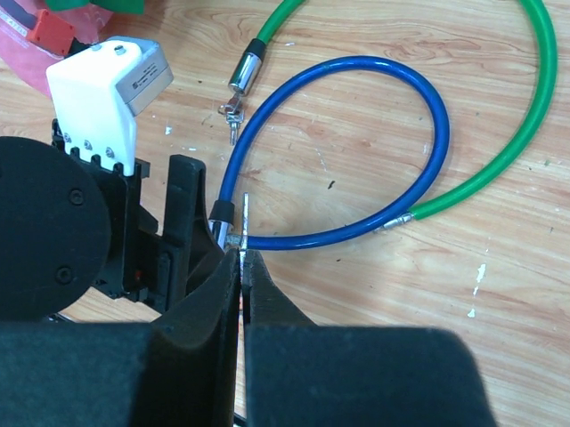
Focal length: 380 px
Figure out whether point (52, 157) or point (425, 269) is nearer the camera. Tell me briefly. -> Comparing point (425, 269) with point (52, 157), the nearer to the camera is point (52, 157).
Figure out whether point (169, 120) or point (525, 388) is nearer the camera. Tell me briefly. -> Comparing point (525, 388) with point (169, 120), the nearer to the camera is point (525, 388).
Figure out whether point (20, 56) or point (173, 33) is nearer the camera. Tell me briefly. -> Comparing point (173, 33) with point (20, 56), the nearer to the camera is point (20, 56).
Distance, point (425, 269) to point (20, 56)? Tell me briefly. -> As the crow flies, point (425, 269) to point (20, 56) is 42.8 cm.
